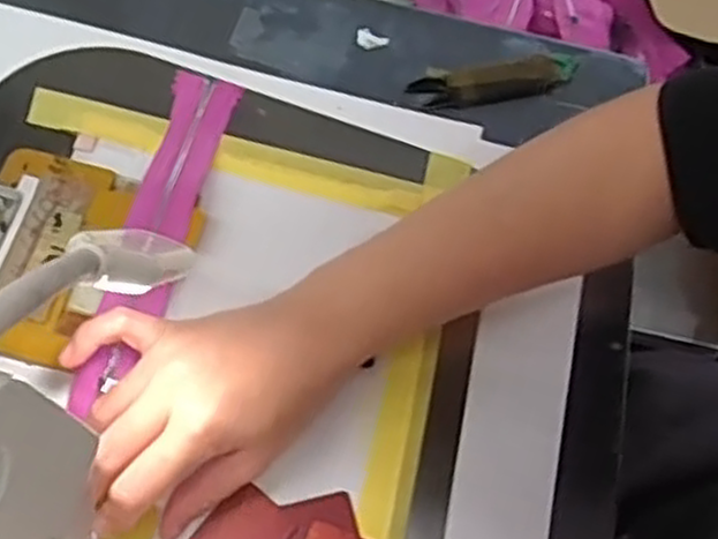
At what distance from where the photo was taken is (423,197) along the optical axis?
49.2 cm

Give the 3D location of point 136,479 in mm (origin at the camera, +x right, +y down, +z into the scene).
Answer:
(-93, 87, 360)

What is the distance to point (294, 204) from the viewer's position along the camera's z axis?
1.581 ft

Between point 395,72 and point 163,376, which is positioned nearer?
point 163,376

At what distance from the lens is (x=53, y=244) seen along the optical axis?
1.456 ft

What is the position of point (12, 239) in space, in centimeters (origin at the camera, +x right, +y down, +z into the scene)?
(-18.2, -1.6, 44.3)

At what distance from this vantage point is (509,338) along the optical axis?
1.517ft

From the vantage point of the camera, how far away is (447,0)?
82.3 cm

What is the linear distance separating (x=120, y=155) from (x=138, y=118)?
26mm

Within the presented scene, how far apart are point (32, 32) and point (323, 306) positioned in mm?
270

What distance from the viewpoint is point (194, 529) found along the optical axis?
1.298 feet

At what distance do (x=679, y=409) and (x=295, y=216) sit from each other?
0.305 metres

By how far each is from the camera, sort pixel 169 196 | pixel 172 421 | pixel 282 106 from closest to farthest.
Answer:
pixel 172 421 → pixel 169 196 → pixel 282 106

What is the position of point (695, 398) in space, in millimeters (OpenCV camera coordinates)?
(226, 86, 612)

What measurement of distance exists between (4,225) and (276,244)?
14.4 centimetres

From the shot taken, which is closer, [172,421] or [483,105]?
[172,421]

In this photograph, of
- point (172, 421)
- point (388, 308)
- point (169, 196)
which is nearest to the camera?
point (172, 421)

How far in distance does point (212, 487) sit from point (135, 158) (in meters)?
0.192

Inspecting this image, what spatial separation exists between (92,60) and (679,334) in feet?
1.802

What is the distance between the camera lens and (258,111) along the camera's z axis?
1.652 feet

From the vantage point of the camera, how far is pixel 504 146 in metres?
0.516

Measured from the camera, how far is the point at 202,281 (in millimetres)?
456

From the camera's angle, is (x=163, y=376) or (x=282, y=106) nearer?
(x=163, y=376)
